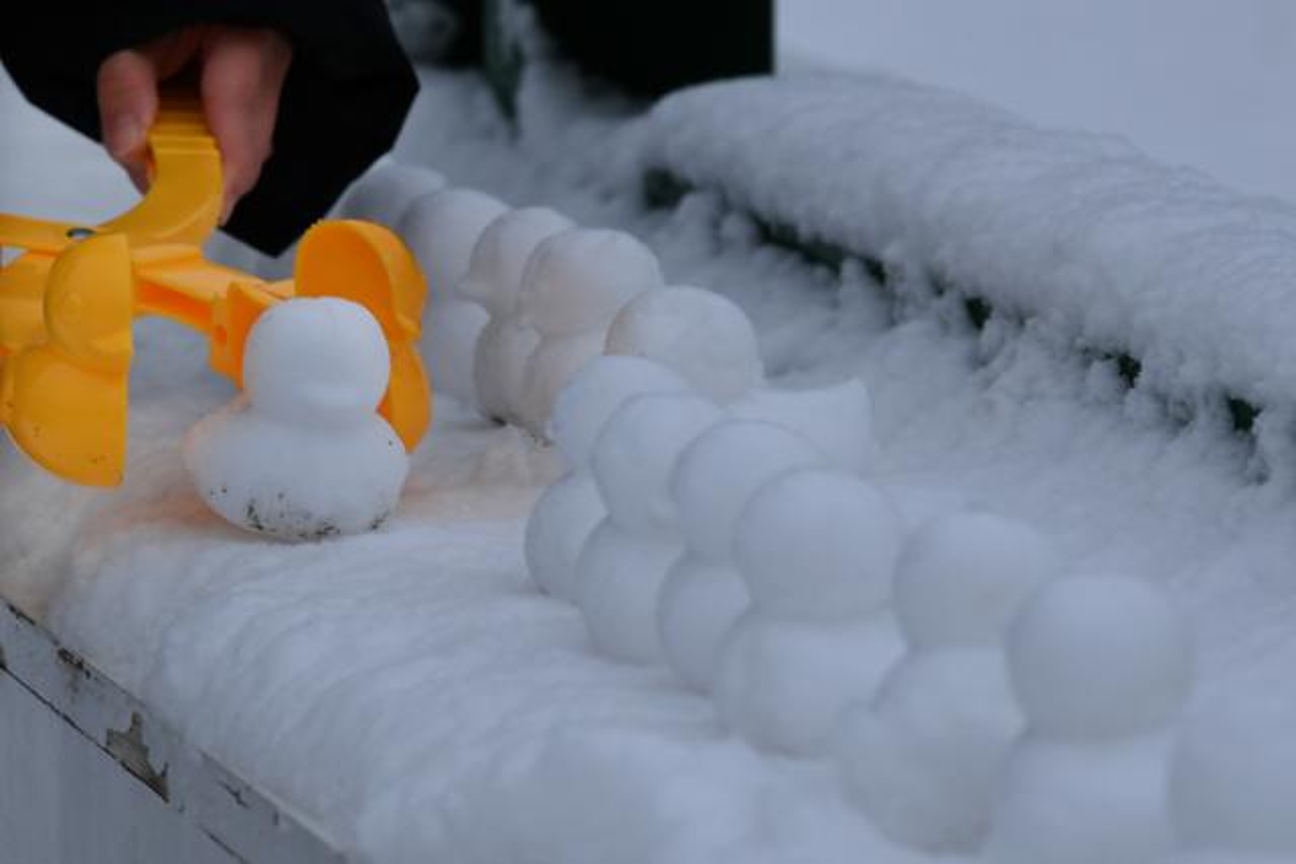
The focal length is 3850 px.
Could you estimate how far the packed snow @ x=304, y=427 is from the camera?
around 4.1ft
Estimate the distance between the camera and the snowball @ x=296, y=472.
around 4.1ft
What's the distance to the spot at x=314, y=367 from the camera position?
around 4.0ft
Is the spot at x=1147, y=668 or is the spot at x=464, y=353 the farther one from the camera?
the spot at x=464, y=353
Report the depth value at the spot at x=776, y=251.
around 5.1ft
